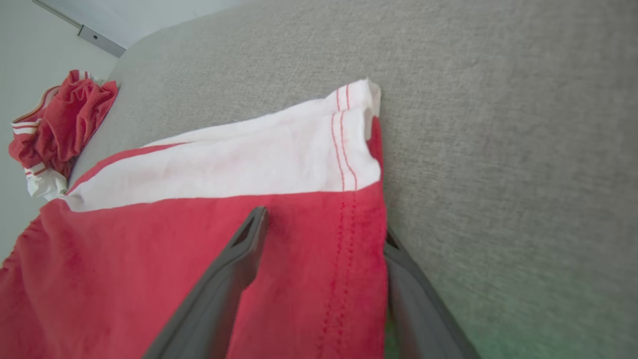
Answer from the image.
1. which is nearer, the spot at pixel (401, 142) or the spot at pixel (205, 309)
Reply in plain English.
Looking at the spot at pixel (401, 142) and the spot at pixel (205, 309), the camera sits closer to the spot at pixel (205, 309).
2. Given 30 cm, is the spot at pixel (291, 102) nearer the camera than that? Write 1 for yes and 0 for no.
1
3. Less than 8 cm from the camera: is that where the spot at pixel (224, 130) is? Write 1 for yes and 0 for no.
0
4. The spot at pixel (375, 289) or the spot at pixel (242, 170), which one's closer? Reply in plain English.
Between the spot at pixel (242, 170) and the spot at pixel (375, 289), the lens is nearest to the spot at pixel (375, 289).
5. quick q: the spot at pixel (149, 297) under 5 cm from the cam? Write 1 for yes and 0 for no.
0
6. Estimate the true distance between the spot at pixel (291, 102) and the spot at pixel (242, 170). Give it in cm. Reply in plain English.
A straight line from the spot at pixel (291, 102) to the spot at pixel (242, 170) would be 4.5 cm long.
